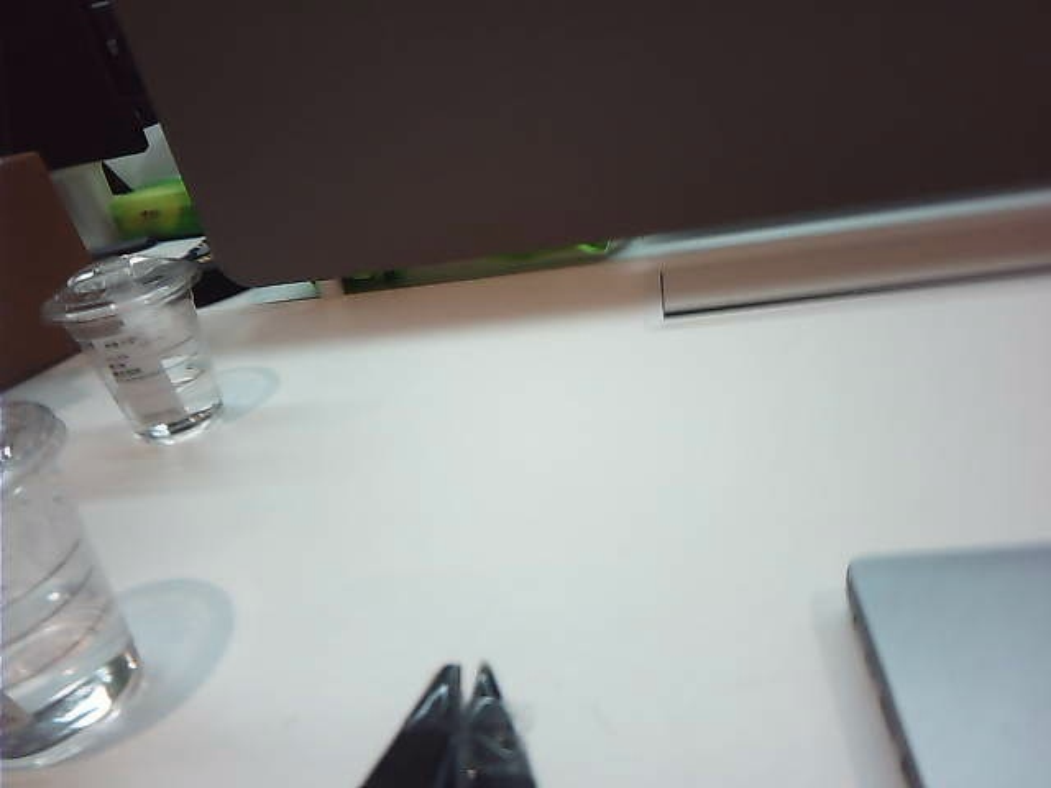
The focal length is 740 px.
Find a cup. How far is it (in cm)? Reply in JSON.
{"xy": [125, 307], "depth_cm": 45.9}
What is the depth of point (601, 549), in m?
0.345
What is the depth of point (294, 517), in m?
0.409
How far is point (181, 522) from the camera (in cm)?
42.4
